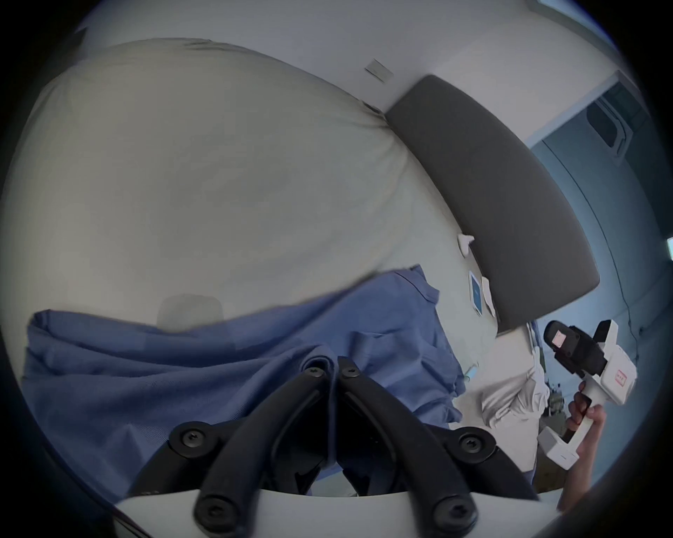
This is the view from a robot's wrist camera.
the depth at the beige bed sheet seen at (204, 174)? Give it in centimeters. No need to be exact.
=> 17 cm
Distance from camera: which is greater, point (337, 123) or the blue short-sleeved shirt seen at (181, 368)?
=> Point (337, 123)
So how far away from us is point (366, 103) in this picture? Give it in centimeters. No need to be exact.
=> 100 cm
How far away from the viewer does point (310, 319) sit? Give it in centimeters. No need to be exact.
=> 17 cm
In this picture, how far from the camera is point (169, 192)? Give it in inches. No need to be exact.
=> 5 in
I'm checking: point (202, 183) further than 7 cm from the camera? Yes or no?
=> Yes
